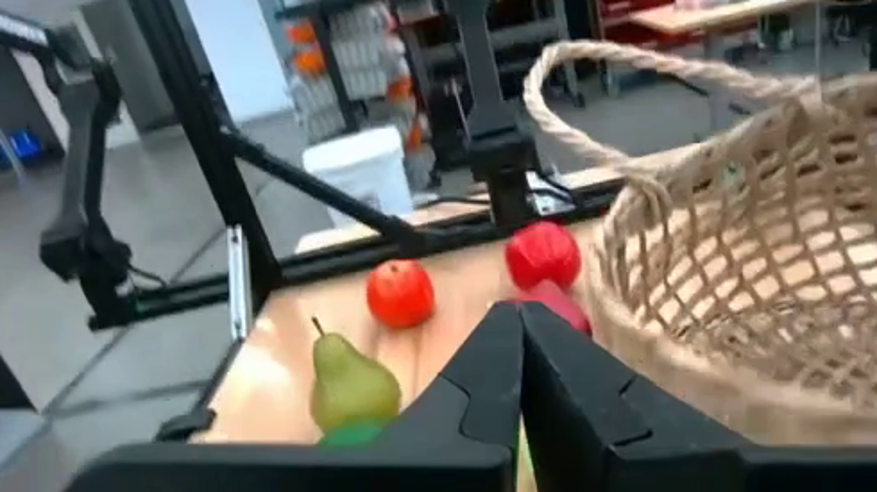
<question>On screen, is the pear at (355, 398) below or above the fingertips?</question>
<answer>below</answer>
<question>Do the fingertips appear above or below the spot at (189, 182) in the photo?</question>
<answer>below</answer>
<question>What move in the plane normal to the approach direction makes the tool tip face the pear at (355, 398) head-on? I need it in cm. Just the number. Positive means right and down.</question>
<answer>[-9.4, 23.6]</answer>
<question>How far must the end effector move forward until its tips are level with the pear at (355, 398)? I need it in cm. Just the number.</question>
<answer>28.8</answer>
